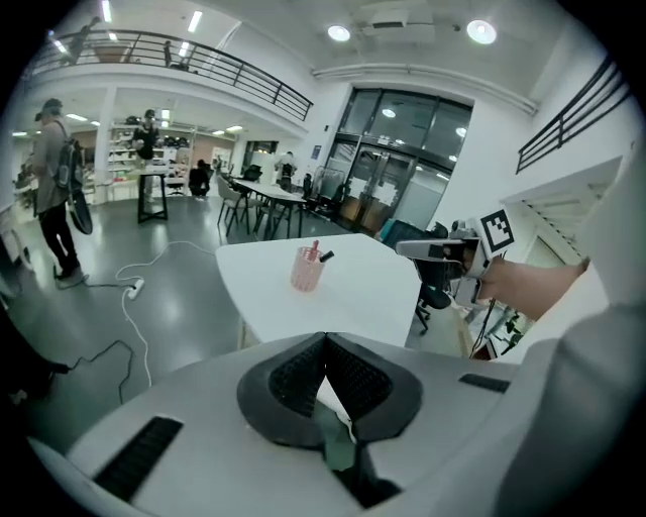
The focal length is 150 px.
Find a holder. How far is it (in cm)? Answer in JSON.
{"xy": [305, 271], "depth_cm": 40.6}
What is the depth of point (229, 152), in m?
4.432
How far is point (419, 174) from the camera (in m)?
3.182
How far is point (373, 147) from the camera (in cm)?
358.8
